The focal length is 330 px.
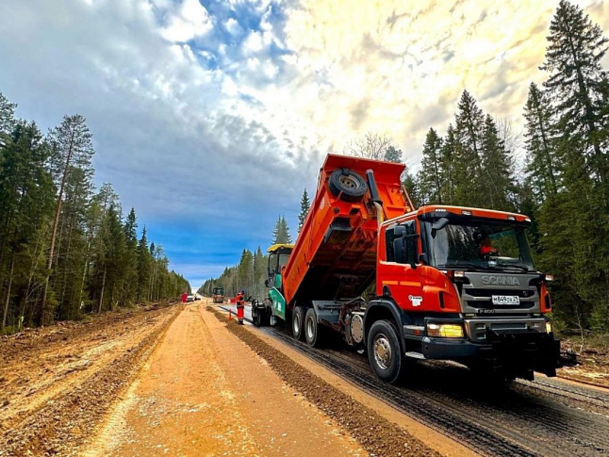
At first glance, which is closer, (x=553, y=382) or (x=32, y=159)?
(x=553, y=382)

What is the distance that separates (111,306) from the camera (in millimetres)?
39269

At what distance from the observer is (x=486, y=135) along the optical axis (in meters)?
22.8

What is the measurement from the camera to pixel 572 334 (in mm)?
16319

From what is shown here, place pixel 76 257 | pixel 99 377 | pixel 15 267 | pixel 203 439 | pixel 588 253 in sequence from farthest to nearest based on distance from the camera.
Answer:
1. pixel 76 257
2. pixel 15 267
3. pixel 588 253
4. pixel 99 377
5. pixel 203 439

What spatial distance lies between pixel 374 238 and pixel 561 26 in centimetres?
1902

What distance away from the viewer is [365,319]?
19.9 feet

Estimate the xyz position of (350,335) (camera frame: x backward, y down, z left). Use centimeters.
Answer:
(-707, 233, -101)

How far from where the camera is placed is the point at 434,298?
455 centimetres

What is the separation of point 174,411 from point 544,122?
107 ft

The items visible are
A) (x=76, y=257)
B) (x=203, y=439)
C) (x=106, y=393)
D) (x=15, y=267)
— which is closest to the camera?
(x=203, y=439)

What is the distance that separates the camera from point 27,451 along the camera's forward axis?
319 cm

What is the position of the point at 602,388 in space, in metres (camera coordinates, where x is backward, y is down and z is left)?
(-4.99, 2.50, -4.68)

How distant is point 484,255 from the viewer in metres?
4.90

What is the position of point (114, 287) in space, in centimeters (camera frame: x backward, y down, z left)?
(-3891, 690, 2217)

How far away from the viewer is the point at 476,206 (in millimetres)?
20441

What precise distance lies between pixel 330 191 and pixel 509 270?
405 centimetres

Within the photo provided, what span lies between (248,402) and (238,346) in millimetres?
4920

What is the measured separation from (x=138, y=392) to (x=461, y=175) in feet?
75.1

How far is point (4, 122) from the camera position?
18.4 meters

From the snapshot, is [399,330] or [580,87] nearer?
[399,330]

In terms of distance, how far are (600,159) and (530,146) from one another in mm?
12959
